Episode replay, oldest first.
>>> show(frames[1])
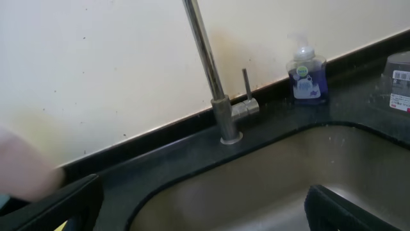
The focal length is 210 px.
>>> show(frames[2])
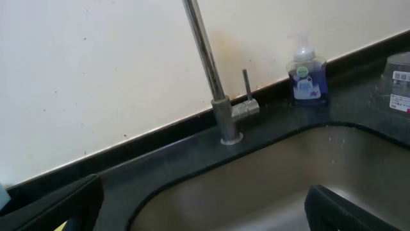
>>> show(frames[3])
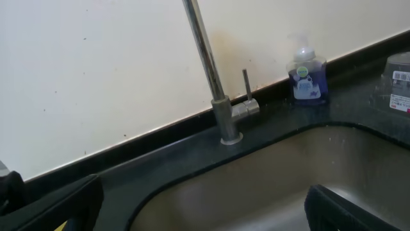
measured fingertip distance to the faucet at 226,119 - 32.9 centimetres.
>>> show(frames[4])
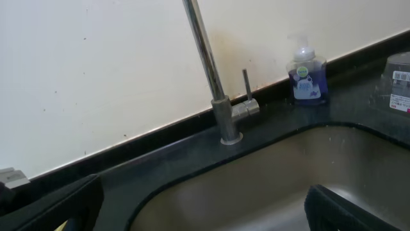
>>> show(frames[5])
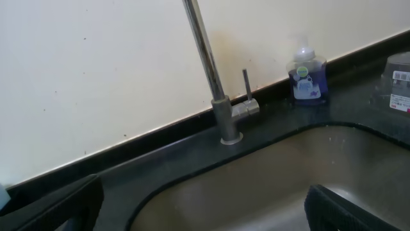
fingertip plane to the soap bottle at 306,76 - 38.4 centimetres.
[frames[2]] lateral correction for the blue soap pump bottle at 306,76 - Right by 21.9 centimetres.
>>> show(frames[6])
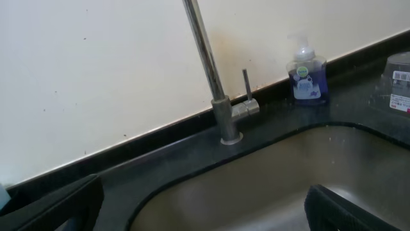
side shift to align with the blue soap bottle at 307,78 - Right by 22.1 centimetres.
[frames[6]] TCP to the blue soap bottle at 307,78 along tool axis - 38.3 centimetres.
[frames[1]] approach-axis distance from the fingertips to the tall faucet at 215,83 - 31.5 centimetres.
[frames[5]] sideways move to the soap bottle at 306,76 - Right by 21.9 centimetres.
